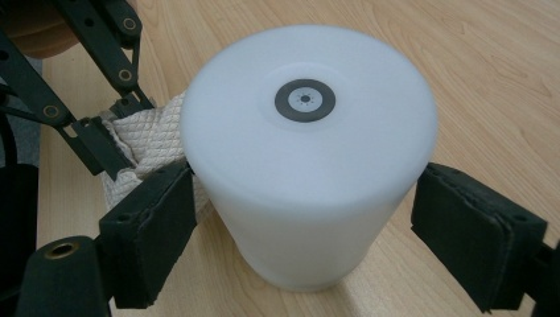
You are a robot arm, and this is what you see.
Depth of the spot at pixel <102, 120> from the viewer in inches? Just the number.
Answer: 4.7
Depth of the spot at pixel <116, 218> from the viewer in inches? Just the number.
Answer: 2.5
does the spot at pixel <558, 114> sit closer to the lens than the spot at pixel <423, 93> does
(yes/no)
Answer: No
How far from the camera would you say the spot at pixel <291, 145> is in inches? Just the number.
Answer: 2.8
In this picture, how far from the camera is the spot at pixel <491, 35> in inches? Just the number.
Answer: 11.3
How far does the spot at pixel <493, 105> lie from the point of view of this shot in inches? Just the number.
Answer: 9.3
